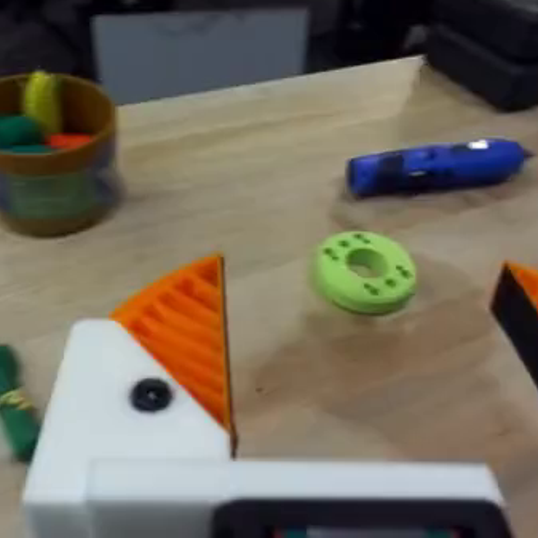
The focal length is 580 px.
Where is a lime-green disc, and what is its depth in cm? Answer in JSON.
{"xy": [366, 275], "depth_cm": 52.9}
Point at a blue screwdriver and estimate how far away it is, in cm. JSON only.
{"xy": [430, 168], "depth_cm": 60.4}
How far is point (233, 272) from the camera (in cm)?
52.4
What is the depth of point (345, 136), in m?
0.699
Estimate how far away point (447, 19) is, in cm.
80.0
